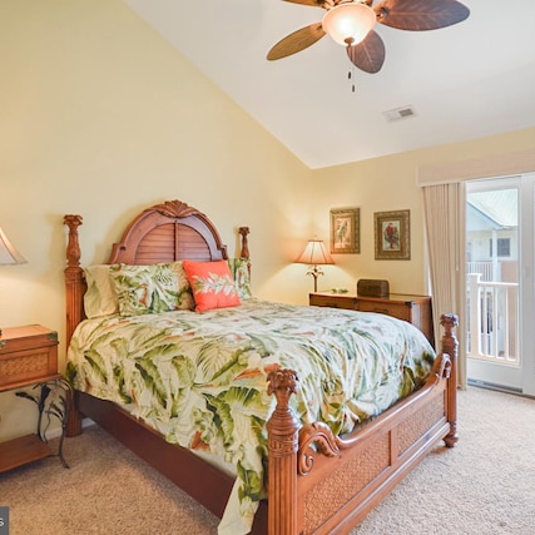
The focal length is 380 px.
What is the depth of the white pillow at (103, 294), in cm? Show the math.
Opposite edges: (95, 264), (102, 316)
Physical span ≈ 38.7 cm
Apparent span = √((102 - 95)² + (316 - 264)²) = 52 px
Distance = focal length · physical span / apparent span = 380 · 38.7 / 52 = 282.8 cm
